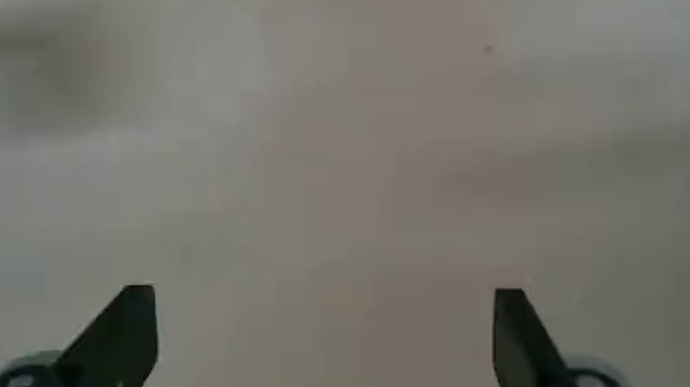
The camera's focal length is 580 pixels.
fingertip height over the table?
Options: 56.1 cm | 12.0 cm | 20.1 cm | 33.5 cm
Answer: 33.5 cm
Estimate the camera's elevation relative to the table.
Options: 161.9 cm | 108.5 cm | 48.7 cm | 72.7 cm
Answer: 48.7 cm
